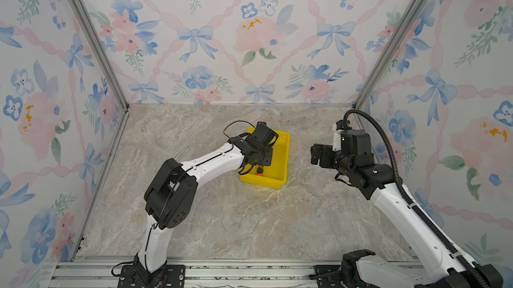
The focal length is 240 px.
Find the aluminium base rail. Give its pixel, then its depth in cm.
(213, 285), 74.8 cm
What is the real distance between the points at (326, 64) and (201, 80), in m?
0.57
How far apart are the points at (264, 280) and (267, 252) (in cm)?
8.3
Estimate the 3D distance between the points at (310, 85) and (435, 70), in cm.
46.6
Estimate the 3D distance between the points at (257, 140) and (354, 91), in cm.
75.2
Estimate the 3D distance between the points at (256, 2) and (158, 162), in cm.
73.2
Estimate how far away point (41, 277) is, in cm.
71.3
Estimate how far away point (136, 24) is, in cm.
94.4
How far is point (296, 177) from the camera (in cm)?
98.1
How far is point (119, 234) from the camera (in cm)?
84.1
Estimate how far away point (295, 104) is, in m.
1.24
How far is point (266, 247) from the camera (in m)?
0.82
